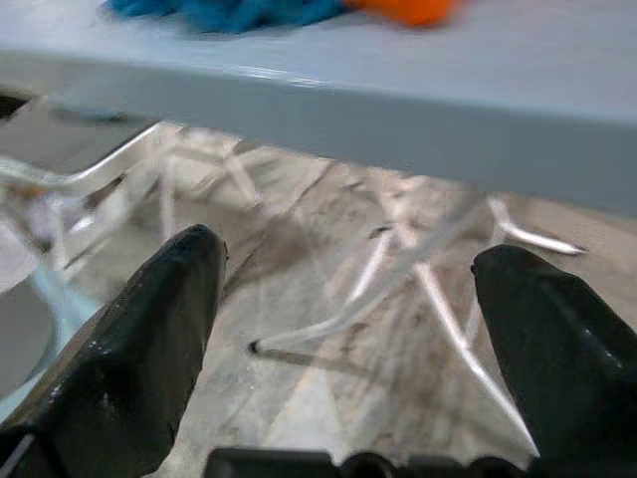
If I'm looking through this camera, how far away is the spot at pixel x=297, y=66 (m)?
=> 0.173 m
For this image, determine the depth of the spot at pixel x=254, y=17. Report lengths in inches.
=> 8.0 in
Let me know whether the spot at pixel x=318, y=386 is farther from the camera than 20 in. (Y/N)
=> Y
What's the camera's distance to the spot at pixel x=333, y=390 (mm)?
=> 849 mm
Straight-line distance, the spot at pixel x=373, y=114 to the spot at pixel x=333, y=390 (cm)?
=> 78.2 cm
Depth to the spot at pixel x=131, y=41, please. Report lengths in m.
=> 0.226 m
